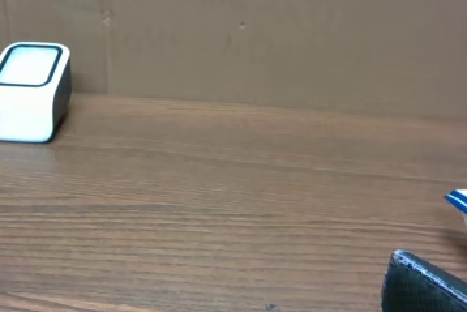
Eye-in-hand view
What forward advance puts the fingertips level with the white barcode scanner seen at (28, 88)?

Roughly 39.6 cm ahead of the tips.

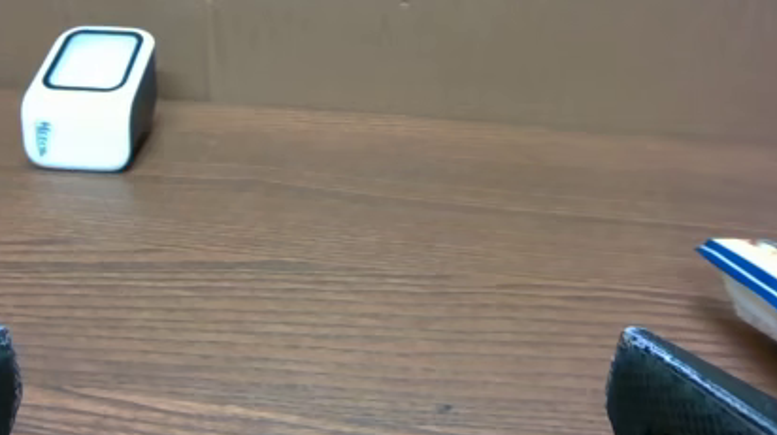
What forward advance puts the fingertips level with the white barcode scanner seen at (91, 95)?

Roughly 39.3 cm ahead of the tips.

